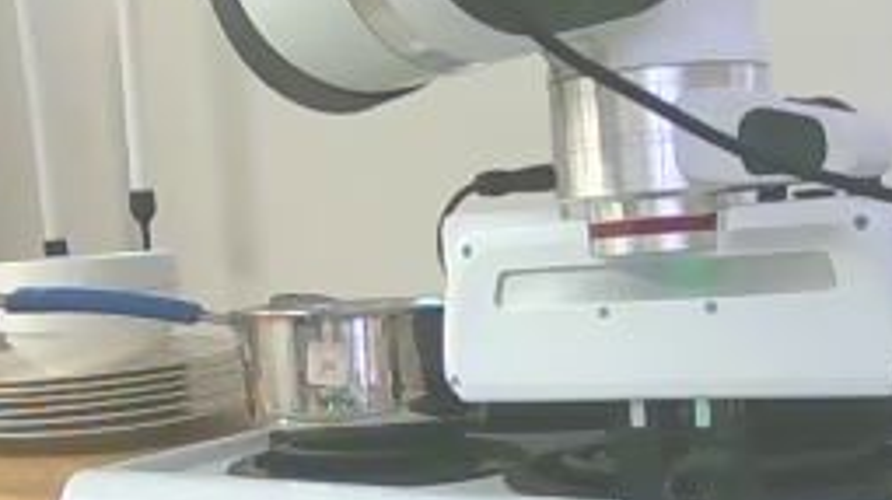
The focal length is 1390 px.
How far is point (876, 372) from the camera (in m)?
0.498
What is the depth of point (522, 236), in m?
0.562
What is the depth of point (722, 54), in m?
0.505
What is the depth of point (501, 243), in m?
0.567
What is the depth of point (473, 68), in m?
0.488
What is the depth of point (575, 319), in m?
0.555
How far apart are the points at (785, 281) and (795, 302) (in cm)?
0.9
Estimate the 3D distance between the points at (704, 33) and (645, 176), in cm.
5.6
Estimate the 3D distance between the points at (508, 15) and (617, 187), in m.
0.088
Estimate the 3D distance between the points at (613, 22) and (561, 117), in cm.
6.0
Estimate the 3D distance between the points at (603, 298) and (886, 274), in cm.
11.3
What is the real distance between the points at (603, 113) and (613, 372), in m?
0.103
